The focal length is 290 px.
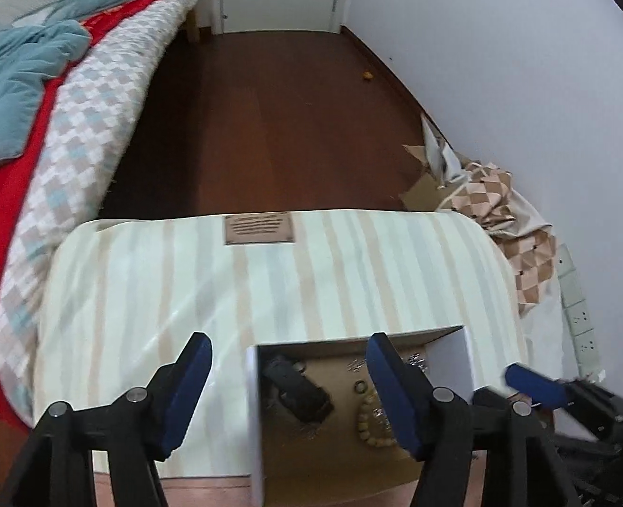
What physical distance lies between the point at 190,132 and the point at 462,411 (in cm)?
118.3

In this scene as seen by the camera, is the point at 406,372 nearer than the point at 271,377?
Yes

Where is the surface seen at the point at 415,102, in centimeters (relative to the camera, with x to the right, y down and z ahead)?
(51.8, -73.3, 121.6)

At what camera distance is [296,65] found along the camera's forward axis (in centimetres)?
136.2

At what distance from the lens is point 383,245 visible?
326 mm

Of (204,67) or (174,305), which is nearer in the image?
(174,305)

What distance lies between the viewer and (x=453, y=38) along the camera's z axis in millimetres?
821

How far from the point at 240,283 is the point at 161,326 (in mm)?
90

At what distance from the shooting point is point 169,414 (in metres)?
0.067

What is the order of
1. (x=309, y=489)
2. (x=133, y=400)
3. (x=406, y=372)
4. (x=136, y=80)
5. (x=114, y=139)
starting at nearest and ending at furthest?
(x=133, y=400) → (x=406, y=372) → (x=309, y=489) → (x=114, y=139) → (x=136, y=80)

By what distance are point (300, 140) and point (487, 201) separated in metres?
0.716

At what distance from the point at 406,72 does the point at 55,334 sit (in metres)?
1.615

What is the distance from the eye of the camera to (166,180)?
0.877 metres

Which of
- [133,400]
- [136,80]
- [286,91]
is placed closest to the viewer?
[133,400]

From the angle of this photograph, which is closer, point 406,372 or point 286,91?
point 406,372

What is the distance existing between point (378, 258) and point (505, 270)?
0.190m

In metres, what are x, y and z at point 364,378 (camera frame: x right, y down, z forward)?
(0.052, 0.117, 0.254)

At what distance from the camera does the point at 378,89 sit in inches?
52.89

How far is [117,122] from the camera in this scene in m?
0.393

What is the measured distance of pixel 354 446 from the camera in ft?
0.730

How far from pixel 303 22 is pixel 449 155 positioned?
1.662 m

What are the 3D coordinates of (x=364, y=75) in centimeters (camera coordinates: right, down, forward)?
(30.9, -97.0, 136.1)

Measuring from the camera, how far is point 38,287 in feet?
0.739
